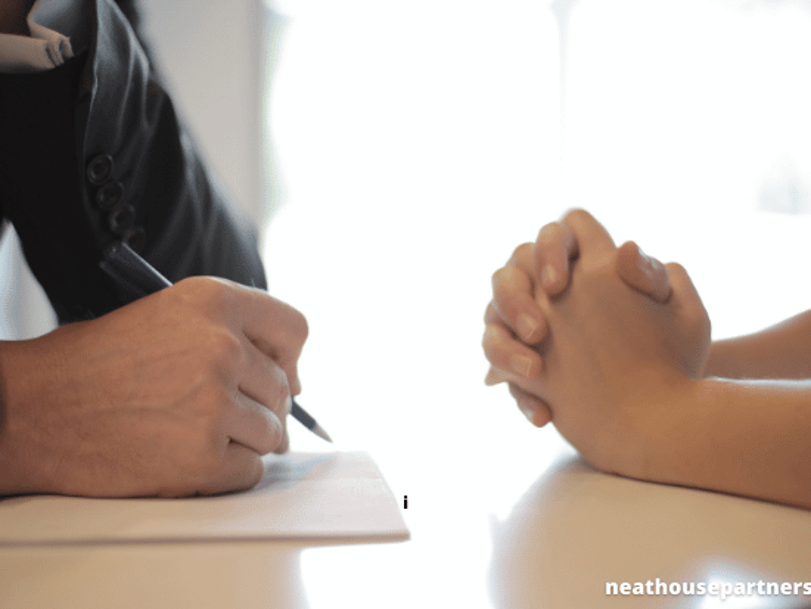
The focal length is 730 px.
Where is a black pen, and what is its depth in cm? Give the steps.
Location: (151, 283)
Edges: (106, 248), (331, 440)
Size in pixels = √((331 - 106)² + (440 - 248)²) = 296 px
True size ≈ 10.5 cm
Depth = focal length · true size / size in pixels = 730 · 10.5 / 296 = 25.9 cm
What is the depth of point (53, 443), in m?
0.230
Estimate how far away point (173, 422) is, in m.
0.226
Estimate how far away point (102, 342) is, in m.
0.238
